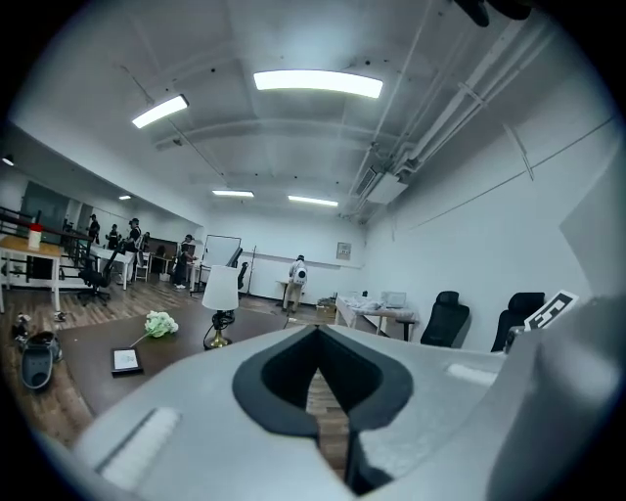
### Which is the more distant of point (333, 277) and point (432, 274)?
The more distant is point (333, 277).

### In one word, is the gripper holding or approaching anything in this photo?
Approaching

### From the camera's point of view, which is nearer: the lamp seen at (220, 303) or point (234, 180)?
the lamp seen at (220, 303)

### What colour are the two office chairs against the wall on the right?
Black

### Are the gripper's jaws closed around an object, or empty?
Empty

